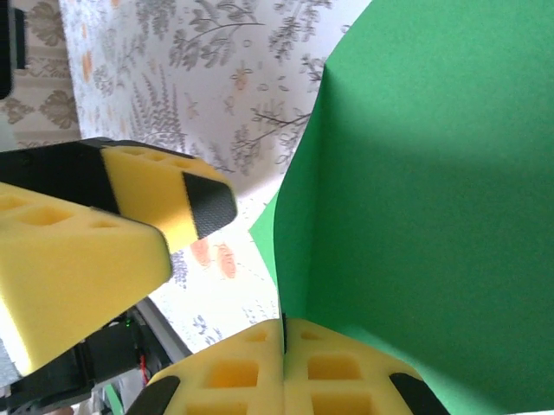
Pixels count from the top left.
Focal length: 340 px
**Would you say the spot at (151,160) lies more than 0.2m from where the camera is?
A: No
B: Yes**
A

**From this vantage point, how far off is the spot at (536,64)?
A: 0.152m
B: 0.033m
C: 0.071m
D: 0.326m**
C

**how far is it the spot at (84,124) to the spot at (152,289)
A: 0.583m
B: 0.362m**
A

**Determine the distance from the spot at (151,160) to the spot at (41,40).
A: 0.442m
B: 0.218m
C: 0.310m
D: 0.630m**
D

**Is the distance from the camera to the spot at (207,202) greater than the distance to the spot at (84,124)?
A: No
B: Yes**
A

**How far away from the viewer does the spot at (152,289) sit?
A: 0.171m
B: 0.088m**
B

